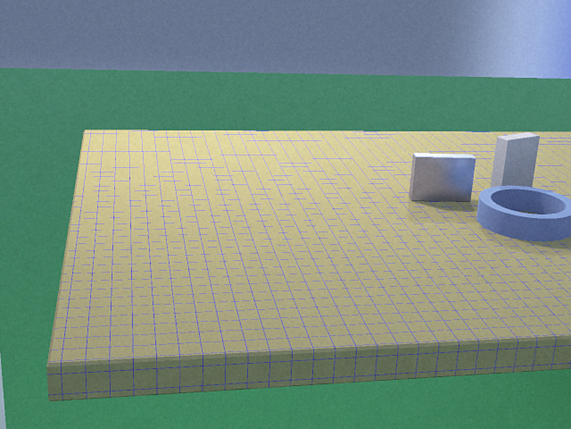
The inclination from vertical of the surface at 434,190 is 0°.
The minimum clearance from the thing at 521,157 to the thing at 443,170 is 2.8 centimeters.
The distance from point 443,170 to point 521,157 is 9.3 centimeters.
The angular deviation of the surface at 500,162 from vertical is 1°.
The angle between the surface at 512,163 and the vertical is 0°.
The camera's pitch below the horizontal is 21°.
